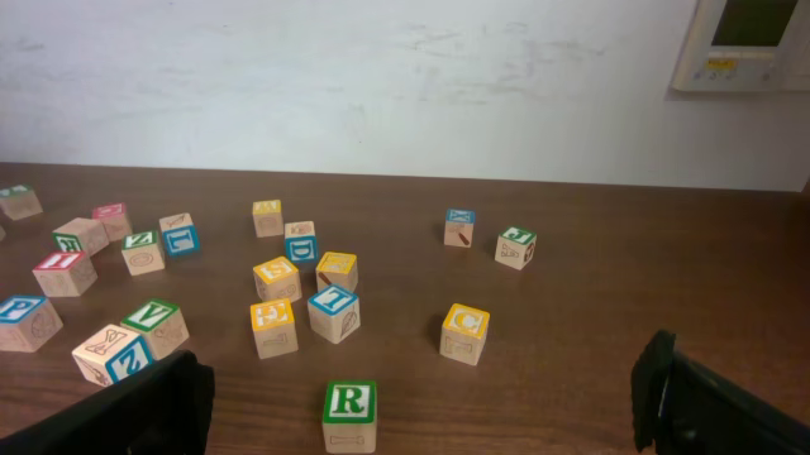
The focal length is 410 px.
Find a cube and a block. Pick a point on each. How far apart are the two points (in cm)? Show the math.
Cube: at (156, 321), depth ≈ 30.4 cm
Block: at (29, 317), depth ≈ 30.9 cm
Gap in the image plane ≈ 9.9 cm
Depth gap = 30.9 - 30.4 = 0.5 cm
Distance = √(gap in the image plane² + depth gap²) = √(9.9² + 0.5²) = 9.9 cm
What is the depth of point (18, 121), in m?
0.616
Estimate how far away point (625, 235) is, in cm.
48.8
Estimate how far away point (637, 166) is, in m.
0.603
